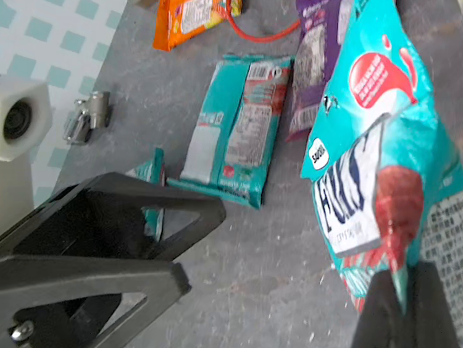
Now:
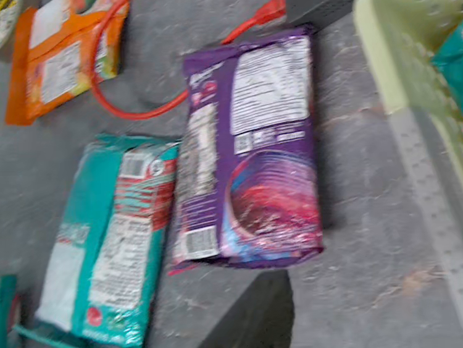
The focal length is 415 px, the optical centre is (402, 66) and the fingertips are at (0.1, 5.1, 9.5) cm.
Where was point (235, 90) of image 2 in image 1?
[340, 15]
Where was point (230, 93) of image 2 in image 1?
[337, 17]
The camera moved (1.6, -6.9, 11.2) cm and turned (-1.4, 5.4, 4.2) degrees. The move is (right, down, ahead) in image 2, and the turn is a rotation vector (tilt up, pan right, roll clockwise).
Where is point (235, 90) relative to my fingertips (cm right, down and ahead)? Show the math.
Match in image 1: (340, 15)
Lens distortion: small, but non-square pixels can throw off triangulation
Estimated depth ≈ 30.4 cm
Right of the camera = (x − centre x) × depth ÷ focal length = (235 − 402) × 30.4 ÷ 415 = -12.2 cm
Down from the camera = (y − centre y) × depth ÷ focal length = (90 − 66) × 30.4 ÷ 415 = 1.8 cm
Offset = (right, down, depth) − fingertips = (-12.2, 1.8, 30.4) − (0.1, 5.1, 9.5) = (-12.3, -3.3, 20.9) cm
Would closing now pinch that exact spot? no
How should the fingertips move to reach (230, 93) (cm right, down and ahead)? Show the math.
Match in image 1: (337, 17)
Lens distortion: small, but non-square pixels can throw off triangulation
Estimated depth ≈ 30.4 cm
Right of the camera = (x − centre x) × depth ÷ focal length = (230 − 402) × 30.4 ÷ 415 = -12.6 cm
Down from the camera = (y − centre y) × depth ÷ focal length = (93 − 66) × 30.4 ÷ 415 = 2.0 cm
Offset = (right, down, depth) − fingertips = (-12.6, 2.0, 30.4) − (0.1, 5.1, 9.5) = (-12.7, -3.1, 20.9) cm
Would closing now pinch that exact spot? no
